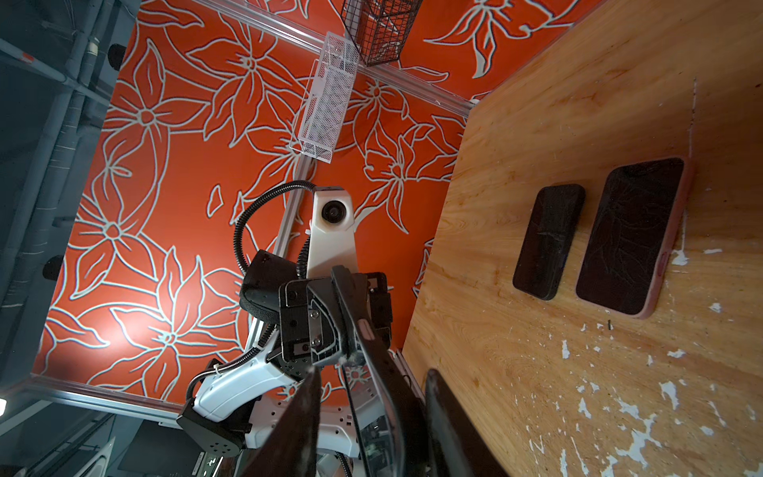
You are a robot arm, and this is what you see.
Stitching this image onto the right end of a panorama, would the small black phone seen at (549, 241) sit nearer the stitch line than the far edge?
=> no
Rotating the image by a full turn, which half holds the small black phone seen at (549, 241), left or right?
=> right
